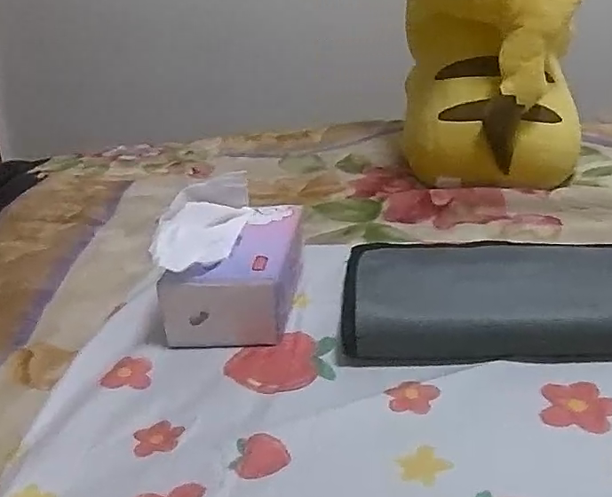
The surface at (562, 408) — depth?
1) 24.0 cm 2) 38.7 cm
2) 38.7 cm
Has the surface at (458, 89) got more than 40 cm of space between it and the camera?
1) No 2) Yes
2) Yes
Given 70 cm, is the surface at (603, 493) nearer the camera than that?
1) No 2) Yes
2) Yes
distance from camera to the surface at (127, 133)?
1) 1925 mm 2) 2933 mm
1) 1925 mm
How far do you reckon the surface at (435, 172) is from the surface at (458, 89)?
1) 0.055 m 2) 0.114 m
2) 0.114 m
